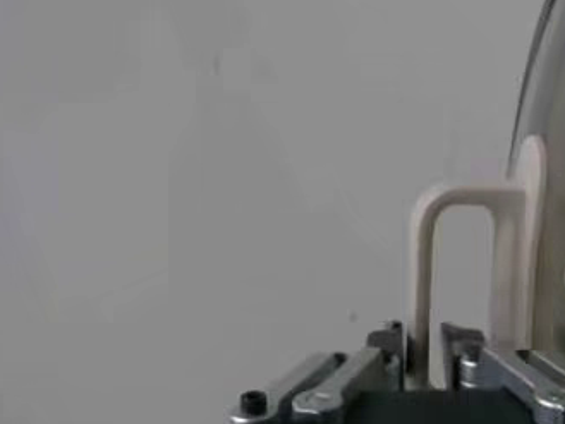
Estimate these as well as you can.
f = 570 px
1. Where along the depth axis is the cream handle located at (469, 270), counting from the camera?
~49.6 centimeters
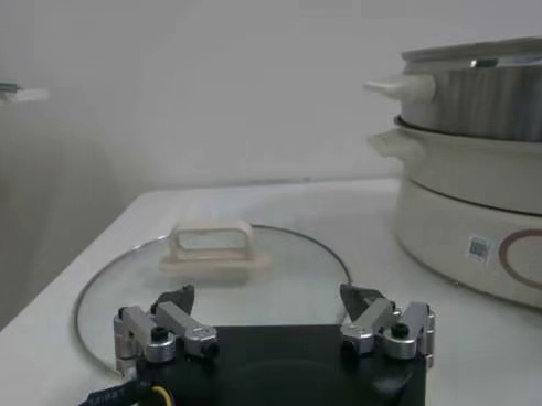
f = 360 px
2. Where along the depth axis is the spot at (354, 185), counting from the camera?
~68.7 centimeters
